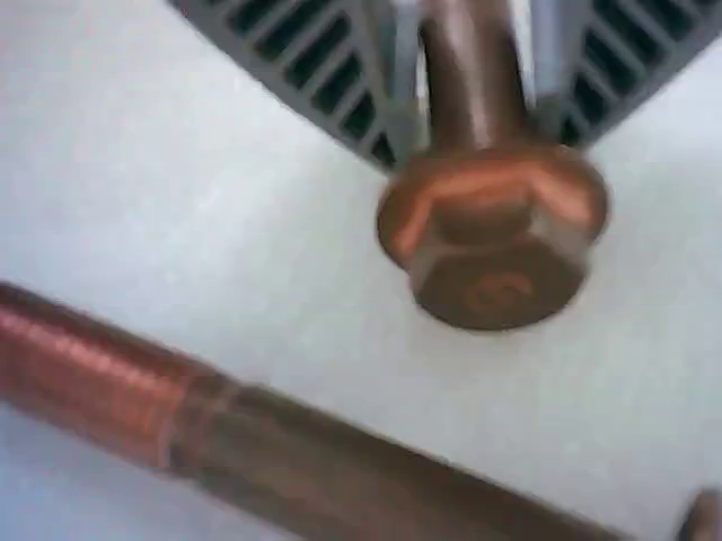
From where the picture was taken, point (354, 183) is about 0.130 m away.
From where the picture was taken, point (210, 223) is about 0.135 m away.
